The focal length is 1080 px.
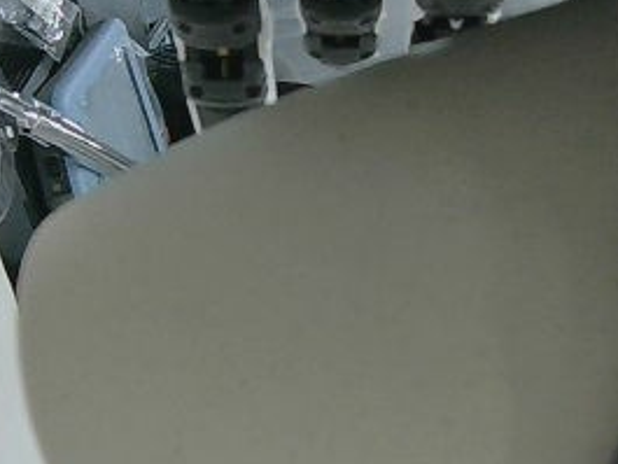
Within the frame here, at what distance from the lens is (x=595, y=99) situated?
0.330 feet

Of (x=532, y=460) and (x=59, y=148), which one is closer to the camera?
(x=532, y=460)

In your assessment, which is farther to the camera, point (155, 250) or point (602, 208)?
point (155, 250)

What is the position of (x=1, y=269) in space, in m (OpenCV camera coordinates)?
(-0.153, 0.019, 0.541)

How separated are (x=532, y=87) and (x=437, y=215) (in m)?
0.016

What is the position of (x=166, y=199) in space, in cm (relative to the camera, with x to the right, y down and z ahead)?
(-1.6, -0.4, 12.1)

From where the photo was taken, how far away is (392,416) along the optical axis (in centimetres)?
10.5

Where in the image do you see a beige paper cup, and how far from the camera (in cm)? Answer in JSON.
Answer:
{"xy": [339, 329], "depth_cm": 10.7}

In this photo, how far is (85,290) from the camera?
12.4 cm

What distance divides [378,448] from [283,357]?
13 millimetres

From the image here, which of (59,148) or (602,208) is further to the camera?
(59,148)

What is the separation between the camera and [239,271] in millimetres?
113

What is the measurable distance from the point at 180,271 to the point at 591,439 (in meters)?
0.046

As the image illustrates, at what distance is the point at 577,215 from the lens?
98 millimetres

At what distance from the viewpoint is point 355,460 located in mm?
108

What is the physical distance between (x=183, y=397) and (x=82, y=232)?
2.4 centimetres

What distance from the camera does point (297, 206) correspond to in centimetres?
11.1

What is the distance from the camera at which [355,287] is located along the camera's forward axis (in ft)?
0.348
